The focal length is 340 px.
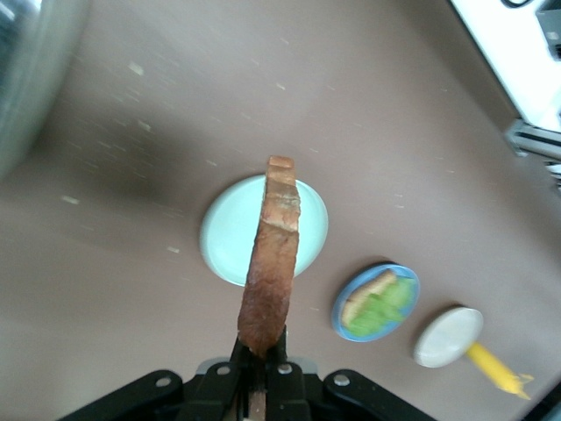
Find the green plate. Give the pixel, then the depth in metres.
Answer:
(220,237), 0.521 metres

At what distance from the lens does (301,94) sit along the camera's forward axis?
48.1cm

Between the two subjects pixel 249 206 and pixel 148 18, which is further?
pixel 249 206

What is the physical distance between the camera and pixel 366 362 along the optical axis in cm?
80.3

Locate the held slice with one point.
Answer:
[273,263]

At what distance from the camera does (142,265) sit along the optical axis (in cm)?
50.8

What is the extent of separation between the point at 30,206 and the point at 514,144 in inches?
32.34

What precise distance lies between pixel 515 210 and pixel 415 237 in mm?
269

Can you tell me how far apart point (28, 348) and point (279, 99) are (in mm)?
518

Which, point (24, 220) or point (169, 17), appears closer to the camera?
point (169, 17)

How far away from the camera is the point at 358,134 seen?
54.0cm

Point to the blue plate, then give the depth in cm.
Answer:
[337, 310], 68.1 cm

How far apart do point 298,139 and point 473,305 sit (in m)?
0.670

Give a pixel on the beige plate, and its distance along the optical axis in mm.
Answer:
[447,338], 863 mm

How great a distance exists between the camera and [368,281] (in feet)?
2.195

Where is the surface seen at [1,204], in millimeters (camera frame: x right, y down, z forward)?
(-342, -12, 408)

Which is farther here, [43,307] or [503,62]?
[503,62]

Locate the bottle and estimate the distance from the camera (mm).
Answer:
(493, 368), 881 mm

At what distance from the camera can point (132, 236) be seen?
483 millimetres

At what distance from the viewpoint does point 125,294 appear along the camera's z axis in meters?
0.518

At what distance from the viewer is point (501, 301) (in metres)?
0.891

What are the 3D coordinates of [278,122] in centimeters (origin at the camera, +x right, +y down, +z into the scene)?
(-0.7, -13.2, 48.7)
